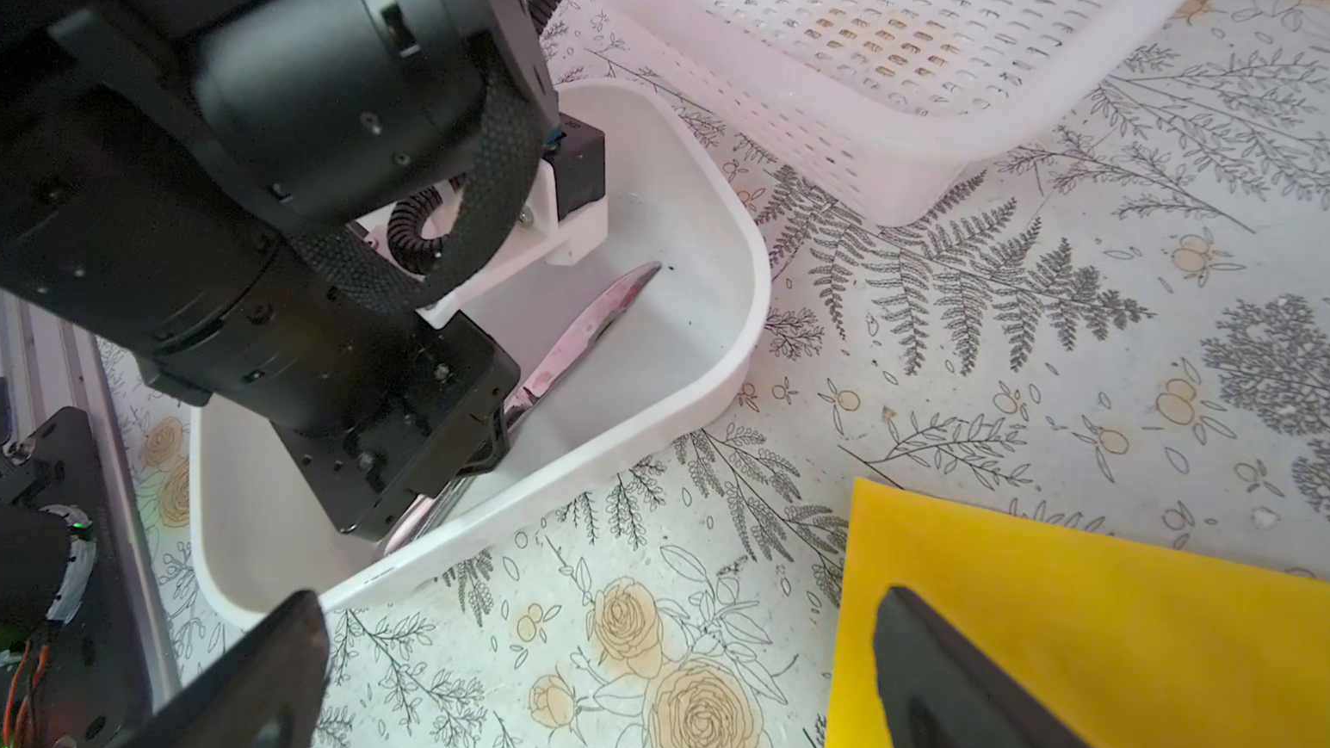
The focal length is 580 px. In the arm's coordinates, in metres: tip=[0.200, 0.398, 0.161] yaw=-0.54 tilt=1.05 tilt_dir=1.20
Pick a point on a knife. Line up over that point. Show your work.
Knife: pixel (610, 312)
Where the gripper would land: (704, 656)
Offset right in the picture ≈ -0.031 m
Offset up in the picture ≈ 0.138 m
Picture right, in the arm's axes = (cos(yaw), sin(yaw)) = (cos(-0.54), sin(-0.54)) = (0.858, -0.514)
Picture up, in the arm's axes = (-sin(yaw), cos(yaw)) = (0.514, 0.858)
Move = offset right * picture right + offset up * picture up = -0.031 * (0.858, -0.514) + 0.138 * (0.514, 0.858) = (0.044, 0.134) m
Goal = tip + move = (0.200, 0.398) + (0.044, 0.134) = (0.244, 0.532) m
Length of the move = sqrt(0.044^2 + 0.134^2) = 0.141 m
Lined up to begin with (within 0.02 m)? 0.141 >= 0.02, so no
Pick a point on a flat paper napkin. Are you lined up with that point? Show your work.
Flat paper napkin: pixel (1124, 652)
Where the gripper would land: (704, 656)
Offset right in the picture ≈ 0.131 m
Offset up in the picture ≈ -0.001 m
Picture right, in the arm's axes = (cos(yaw), sin(yaw)) = (cos(-0.54), sin(-0.54)) = (0.858, -0.514)
Picture up, in the arm's axes = (-sin(yaw), cos(yaw)) = (0.514, 0.858)
Move = offset right * picture right + offset up * picture up = 0.131 * (0.858, -0.514) + (-0.001) * (0.514, 0.858) = (0.112, -0.068) m
Goal = tip + move = (0.200, 0.398) + (0.112, -0.068) = (0.312, 0.330) m
Length of the move = sqrt(0.112^2 + (-0.068)^2) = 0.131 m
Lined up (within 0.02 m)? 0.131 >= 0.02, so no
